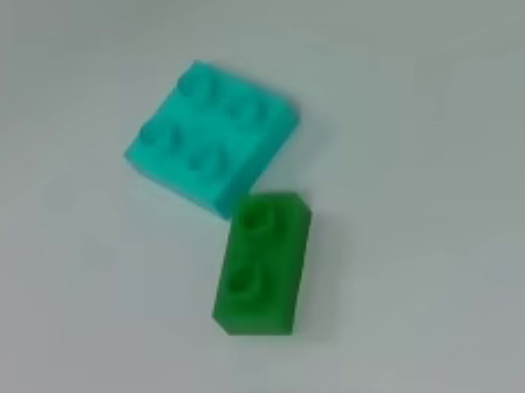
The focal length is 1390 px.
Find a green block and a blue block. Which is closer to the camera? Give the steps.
Green block: pixel (254, 295), depth ≈ 30.4 cm
Blue block: pixel (217, 129), depth ≈ 33.6 cm
Compare the depths: 30.4 < 33.6
Closer: green block
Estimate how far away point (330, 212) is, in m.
0.321
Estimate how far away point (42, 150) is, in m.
0.366
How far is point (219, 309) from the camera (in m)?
0.307
